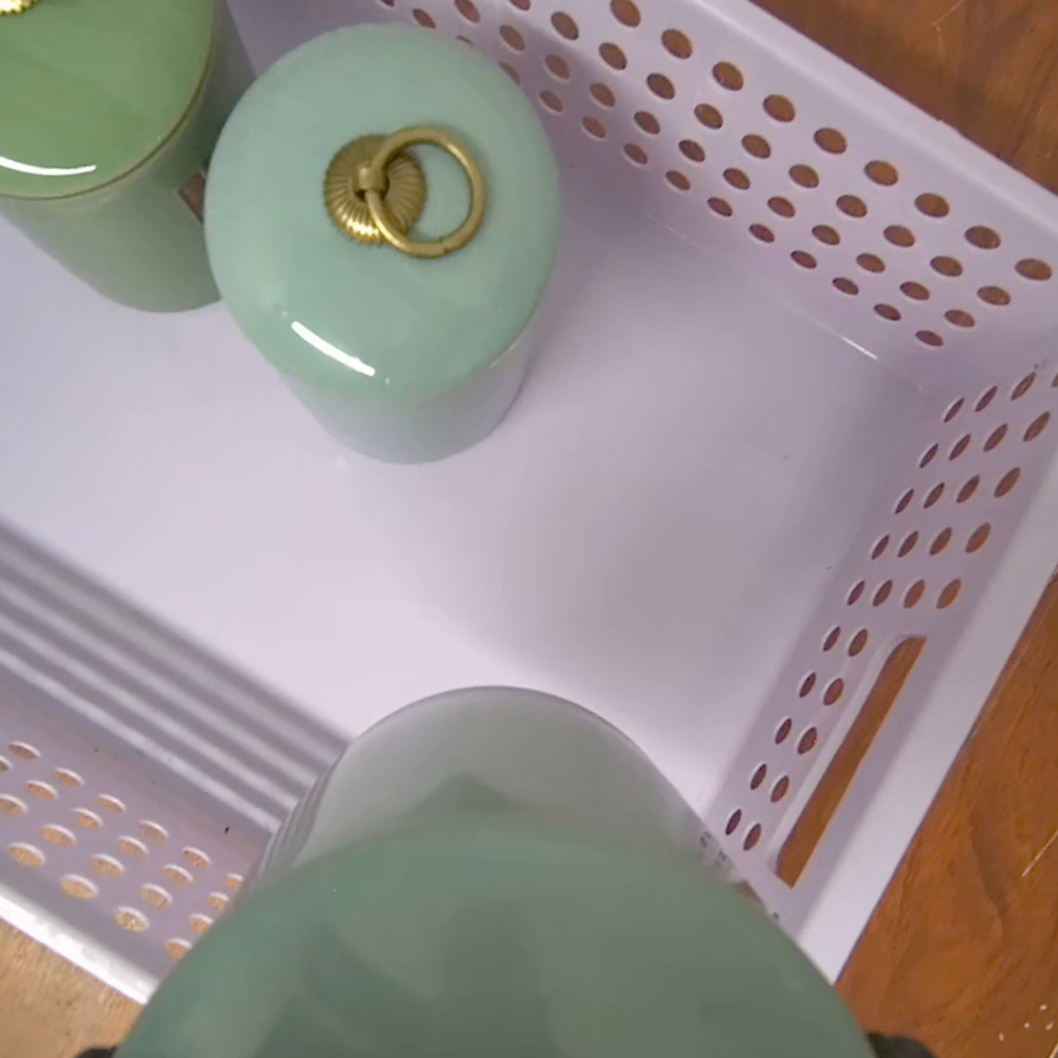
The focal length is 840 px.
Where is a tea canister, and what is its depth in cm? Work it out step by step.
Location: (384, 212)
Edges: (210, 195), (546, 282)
Apparent size = sqrt((546 - 210)^2 + (282 - 195)^2) = 347 px
True size: about 7.5 cm
Distance = focal length * true size / apparent size = 840 * 7.5 / 347 = 18.2 cm
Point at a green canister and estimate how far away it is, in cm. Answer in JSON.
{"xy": [43, 20], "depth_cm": 17.8}
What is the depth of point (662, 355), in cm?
26.9
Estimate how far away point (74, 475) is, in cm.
26.6
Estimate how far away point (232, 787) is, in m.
0.27
